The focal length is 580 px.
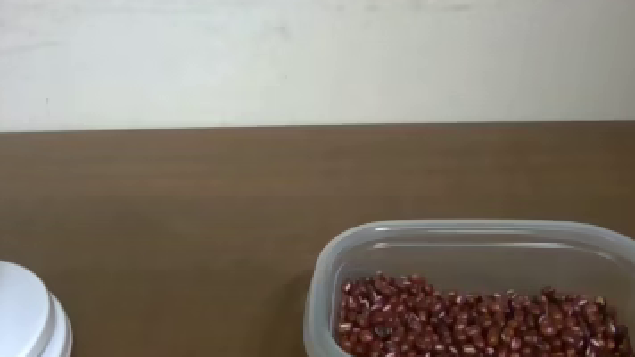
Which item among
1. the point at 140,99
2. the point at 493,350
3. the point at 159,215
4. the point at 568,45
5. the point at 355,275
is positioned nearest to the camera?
the point at 493,350

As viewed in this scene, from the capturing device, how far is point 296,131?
607mm

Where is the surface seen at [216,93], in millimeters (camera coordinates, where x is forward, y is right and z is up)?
(613, -105, 87)

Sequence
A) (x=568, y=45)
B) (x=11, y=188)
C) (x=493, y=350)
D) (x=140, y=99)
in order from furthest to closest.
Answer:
(x=140, y=99)
(x=568, y=45)
(x=11, y=188)
(x=493, y=350)

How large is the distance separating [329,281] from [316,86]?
36.5cm

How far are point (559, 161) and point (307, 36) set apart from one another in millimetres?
262

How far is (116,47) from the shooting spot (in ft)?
1.962

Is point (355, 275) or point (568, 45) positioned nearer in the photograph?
point (355, 275)

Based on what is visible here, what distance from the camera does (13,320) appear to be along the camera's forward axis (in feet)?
0.986

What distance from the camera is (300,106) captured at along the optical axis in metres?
0.612

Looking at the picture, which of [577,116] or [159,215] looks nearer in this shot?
[159,215]

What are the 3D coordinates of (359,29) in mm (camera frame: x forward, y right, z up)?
(574, 40, 142)

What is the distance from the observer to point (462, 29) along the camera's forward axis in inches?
22.31

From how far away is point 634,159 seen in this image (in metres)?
0.513

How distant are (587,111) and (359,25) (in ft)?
0.803

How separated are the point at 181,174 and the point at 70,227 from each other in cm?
11.2

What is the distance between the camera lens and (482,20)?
56.1 cm

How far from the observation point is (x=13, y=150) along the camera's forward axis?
0.602 m

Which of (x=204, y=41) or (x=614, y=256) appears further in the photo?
(x=204, y=41)

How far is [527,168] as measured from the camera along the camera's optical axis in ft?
1.671

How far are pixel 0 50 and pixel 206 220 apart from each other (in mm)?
329

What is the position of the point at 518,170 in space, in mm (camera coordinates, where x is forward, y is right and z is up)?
(507, 174, 6)

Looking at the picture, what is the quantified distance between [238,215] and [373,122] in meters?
0.213
